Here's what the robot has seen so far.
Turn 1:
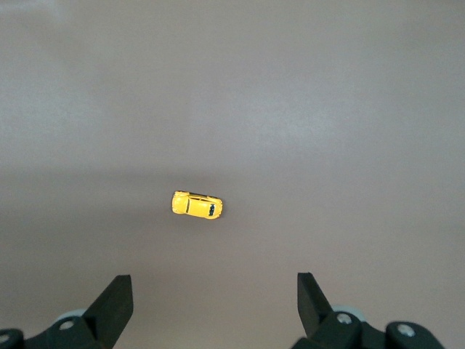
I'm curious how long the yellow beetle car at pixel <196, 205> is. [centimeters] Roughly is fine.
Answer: About 11 centimetres.
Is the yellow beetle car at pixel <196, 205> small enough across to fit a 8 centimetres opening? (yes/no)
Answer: Yes
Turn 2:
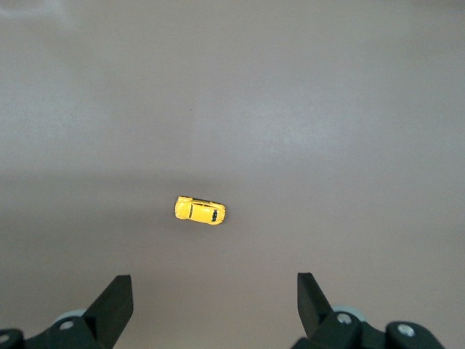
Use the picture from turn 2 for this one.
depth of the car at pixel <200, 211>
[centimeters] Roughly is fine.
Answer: I'd estimate 58 centimetres.
